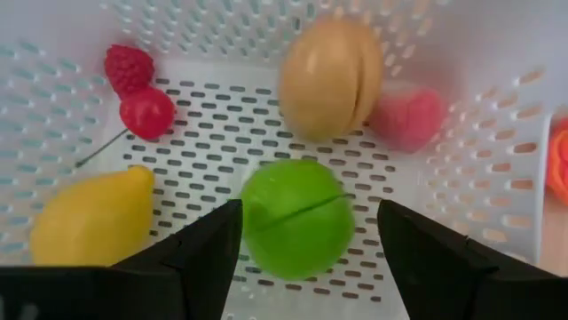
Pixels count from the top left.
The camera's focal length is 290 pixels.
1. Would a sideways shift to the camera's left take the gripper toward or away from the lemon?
Toward.
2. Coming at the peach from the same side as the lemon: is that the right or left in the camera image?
Left.
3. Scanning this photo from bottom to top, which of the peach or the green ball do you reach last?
The peach.
